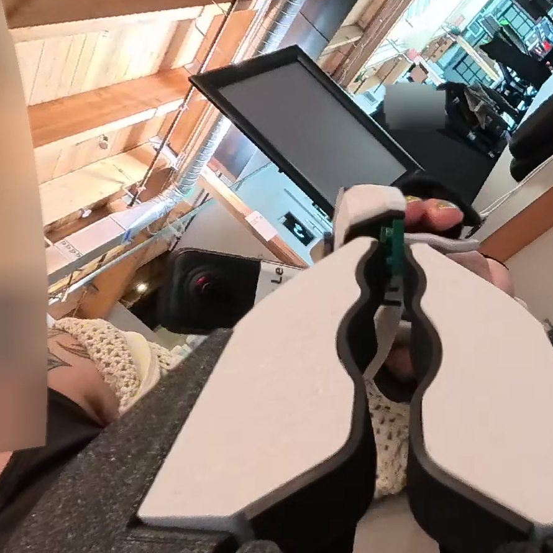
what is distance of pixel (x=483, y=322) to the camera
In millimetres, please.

~90mm

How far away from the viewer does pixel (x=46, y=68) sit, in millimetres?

~4478mm

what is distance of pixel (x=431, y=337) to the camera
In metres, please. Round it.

~0.09m

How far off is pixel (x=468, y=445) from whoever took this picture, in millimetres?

~67mm

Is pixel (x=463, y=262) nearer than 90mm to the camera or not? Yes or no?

no

